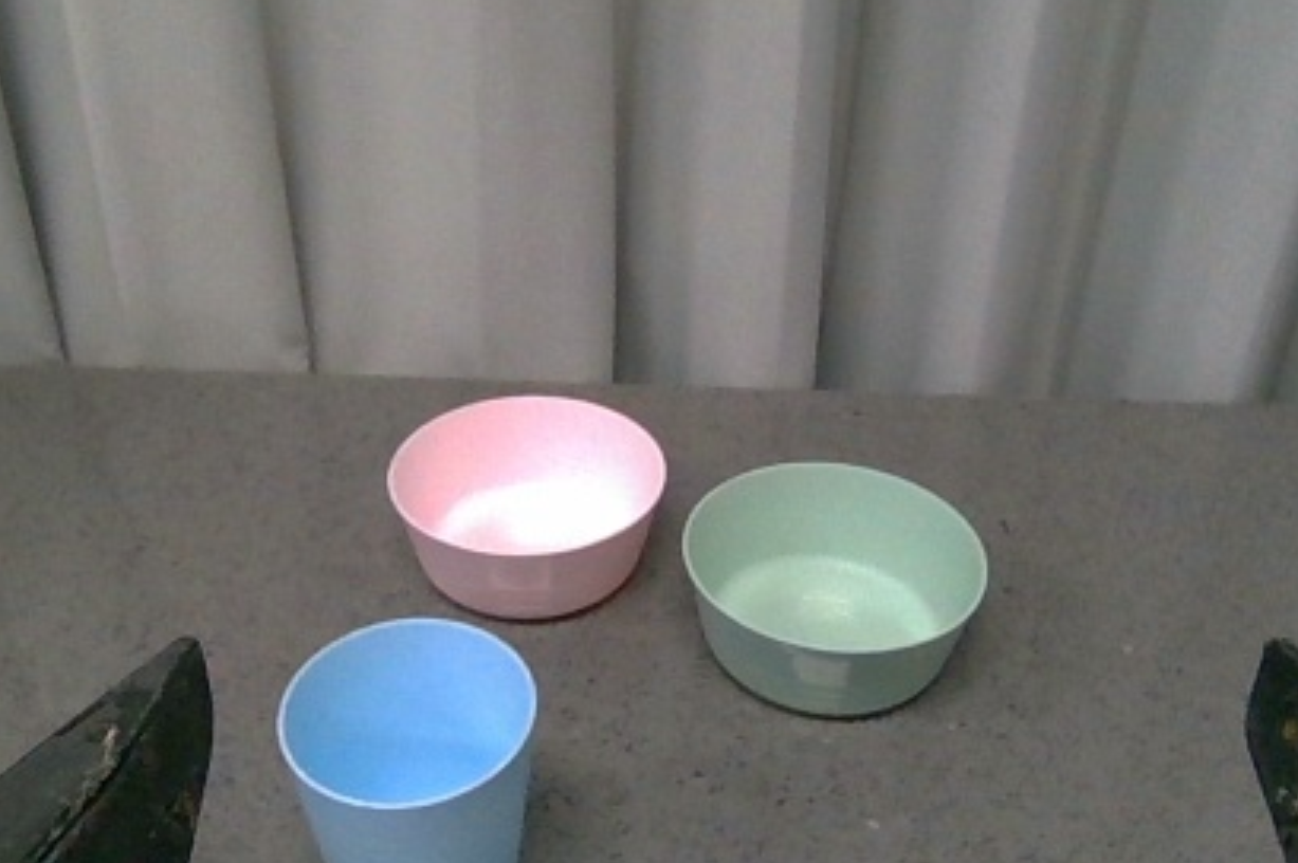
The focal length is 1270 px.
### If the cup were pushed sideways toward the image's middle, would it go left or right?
right

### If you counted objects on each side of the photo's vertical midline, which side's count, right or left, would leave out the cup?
right

